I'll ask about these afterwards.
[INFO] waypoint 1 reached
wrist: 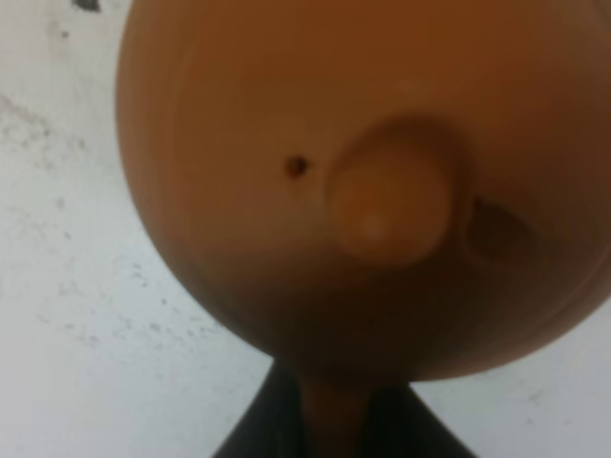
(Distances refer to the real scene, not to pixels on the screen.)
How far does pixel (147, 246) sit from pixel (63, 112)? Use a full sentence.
The real-world distance between pixel (63, 112) and pixel (147, 246) is approximately 39 mm.
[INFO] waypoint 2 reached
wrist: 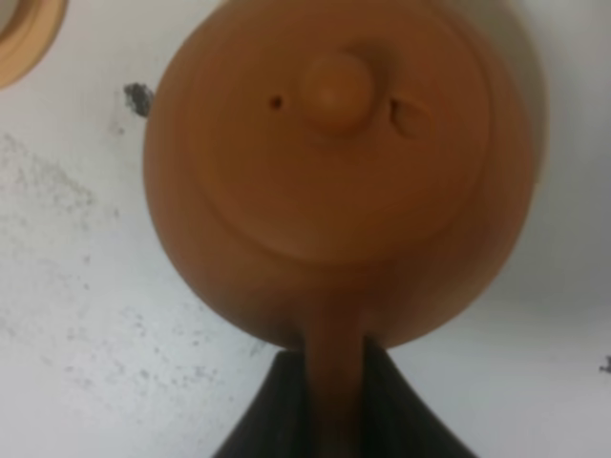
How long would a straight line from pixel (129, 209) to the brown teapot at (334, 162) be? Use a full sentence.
The real-world distance between pixel (129, 209) and the brown teapot at (334, 162) is approximately 80 mm.
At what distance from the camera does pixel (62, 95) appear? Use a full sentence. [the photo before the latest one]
Pixel (62, 95) lies at roughly 143 mm from the camera.
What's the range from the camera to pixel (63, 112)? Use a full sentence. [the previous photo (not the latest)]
Pixel (63, 112) sits 144 mm from the camera.
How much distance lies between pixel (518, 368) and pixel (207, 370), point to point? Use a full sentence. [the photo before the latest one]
The vector from pixel (518, 368) to pixel (207, 370) has a length of 84 mm.
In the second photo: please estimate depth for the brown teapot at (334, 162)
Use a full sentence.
The image puts the brown teapot at (334, 162) at a depth of 142 mm.
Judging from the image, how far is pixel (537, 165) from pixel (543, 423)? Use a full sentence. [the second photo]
The real-world distance between pixel (537, 165) and pixel (543, 423) is approximately 79 mm.
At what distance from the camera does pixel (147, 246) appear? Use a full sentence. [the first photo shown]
Pixel (147, 246) appears at a camera distance of 154 mm.
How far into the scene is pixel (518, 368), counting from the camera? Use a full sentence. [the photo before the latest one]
Pixel (518, 368) appears at a camera distance of 148 mm.
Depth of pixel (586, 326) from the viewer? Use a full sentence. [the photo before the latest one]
The distance from the camera to pixel (586, 326) is 141 mm.
